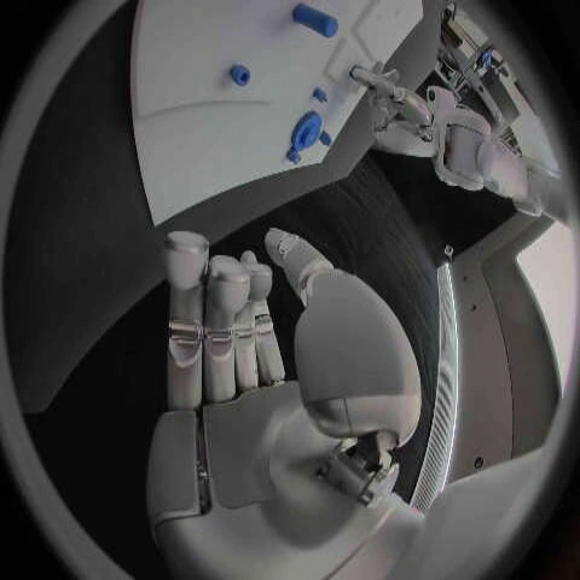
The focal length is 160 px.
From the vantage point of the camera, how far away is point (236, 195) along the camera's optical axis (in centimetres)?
24.5

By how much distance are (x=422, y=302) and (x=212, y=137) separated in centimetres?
219.8

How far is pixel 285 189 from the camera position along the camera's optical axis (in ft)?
1.193

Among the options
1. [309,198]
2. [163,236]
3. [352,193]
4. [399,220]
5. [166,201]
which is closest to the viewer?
[166,201]

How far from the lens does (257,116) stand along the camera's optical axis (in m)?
0.145

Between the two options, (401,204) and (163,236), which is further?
(401,204)

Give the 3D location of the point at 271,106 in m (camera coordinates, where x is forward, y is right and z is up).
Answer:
(0.145, -0.017, 0.171)

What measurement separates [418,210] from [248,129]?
3.066 meters

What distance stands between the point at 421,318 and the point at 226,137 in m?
2.043

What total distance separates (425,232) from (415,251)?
75.7 centimetres

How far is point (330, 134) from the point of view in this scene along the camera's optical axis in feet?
0.937

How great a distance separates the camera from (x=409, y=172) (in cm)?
185.6

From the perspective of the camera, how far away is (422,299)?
153.5 centimetres

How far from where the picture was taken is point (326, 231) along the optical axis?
1023 mm

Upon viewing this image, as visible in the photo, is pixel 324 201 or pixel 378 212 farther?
pixel 378 212

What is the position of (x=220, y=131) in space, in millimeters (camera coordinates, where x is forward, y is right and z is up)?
(129, -67, 130)

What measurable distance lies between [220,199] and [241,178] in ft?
0.138

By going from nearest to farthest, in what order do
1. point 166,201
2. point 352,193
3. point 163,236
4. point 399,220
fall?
point 166,201, point 163,236, point 352,193, point 399,220

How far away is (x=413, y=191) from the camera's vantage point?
1.947 meters

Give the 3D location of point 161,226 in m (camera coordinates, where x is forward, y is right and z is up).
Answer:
(0.165, -0.157, 0.063)

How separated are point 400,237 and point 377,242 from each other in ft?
2.106

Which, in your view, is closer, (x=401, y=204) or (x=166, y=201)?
(x=166, y=201)

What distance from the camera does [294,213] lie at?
36.98 inches
